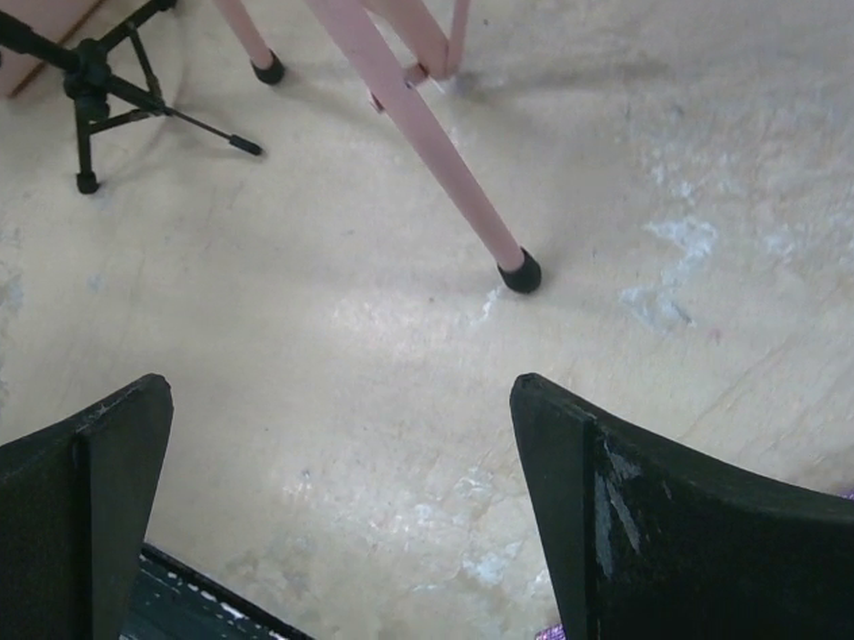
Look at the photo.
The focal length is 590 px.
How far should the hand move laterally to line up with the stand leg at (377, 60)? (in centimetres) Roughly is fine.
With respect to the gripper tips, the lateral displacement of the stand leg at (377, 60) is 1 centimetre right.
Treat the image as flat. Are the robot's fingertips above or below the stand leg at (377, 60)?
The robot's fingertips appear below the stand leg at (377, 60) in the image.
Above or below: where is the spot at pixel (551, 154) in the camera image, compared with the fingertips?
The spot at pixel (551, 154) appears above the fingertips in the camera image.
